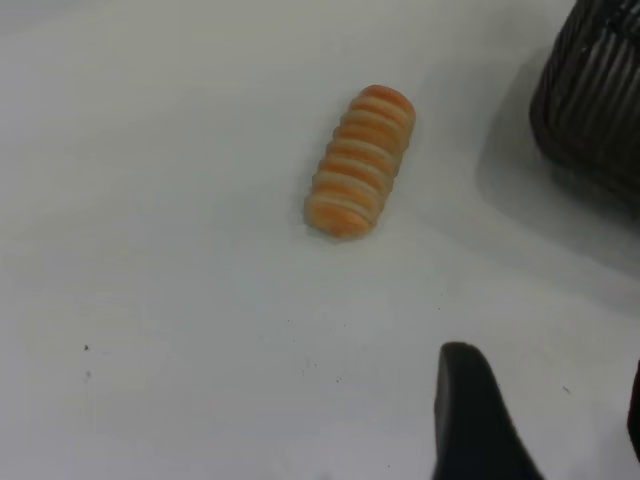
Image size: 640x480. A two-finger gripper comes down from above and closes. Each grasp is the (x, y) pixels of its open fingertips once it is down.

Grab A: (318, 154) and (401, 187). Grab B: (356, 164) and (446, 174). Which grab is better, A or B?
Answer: A

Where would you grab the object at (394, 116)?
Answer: [[314, 150], [406, 185]]

